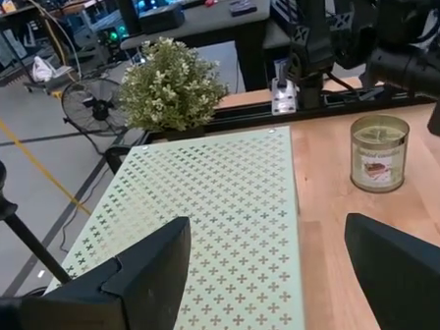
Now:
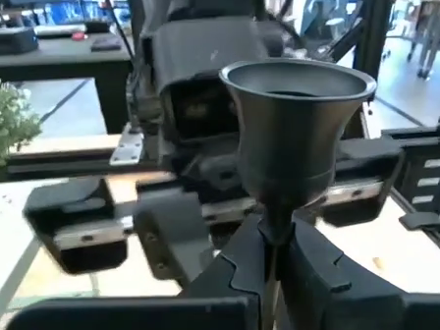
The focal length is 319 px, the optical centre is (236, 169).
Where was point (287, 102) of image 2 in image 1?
moved
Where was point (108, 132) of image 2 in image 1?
[246, 87]
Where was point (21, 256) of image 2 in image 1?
[291, 174]
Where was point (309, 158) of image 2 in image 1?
moved
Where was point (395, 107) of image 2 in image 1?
out of view
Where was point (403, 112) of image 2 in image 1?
out of view
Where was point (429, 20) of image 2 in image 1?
out of view
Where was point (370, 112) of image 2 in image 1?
out of view
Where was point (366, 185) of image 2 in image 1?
out of view
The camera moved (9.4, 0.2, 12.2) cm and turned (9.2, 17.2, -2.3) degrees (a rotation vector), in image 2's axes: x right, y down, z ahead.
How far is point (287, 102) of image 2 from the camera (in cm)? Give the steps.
Same point in image 1: it moved, so can't triangulate
Depth by eye ~ 6.8 cm
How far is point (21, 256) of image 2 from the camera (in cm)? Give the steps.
Same point in image 1: (291, 174)
Lens distortion: small
With the camera's turn undone = (291, 174) rotated by (-9.2, -17.2, 2.3) degrees = (193, 226)
Parallax in x = 193 - 21 = 172 px
Pixels from centre = 193 - 236 = -43 px
Depth = (focal length * move right - pixels from centre * move ahead) / parallax = (319 * 9.4 - (-43) * 12.2) / 172 = (2998.6 - (-524.6)) / 172 = 3523.2 / 172 = 20.5 cm
